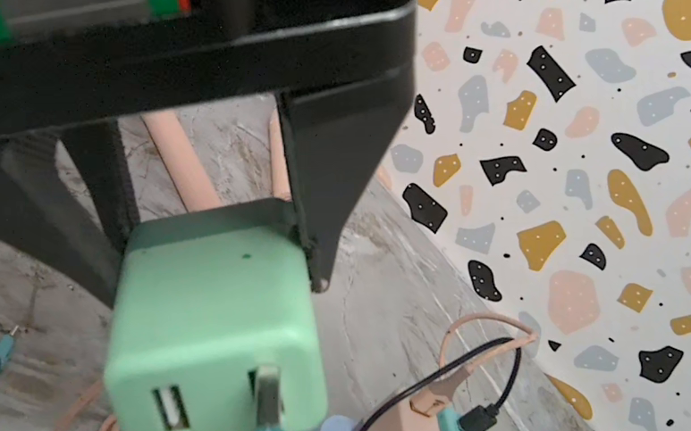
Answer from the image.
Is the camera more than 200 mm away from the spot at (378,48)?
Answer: nope
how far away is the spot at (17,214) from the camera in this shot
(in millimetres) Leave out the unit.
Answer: 96
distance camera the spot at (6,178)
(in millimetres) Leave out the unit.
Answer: 89
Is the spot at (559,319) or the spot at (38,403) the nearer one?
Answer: spot at (38,403)
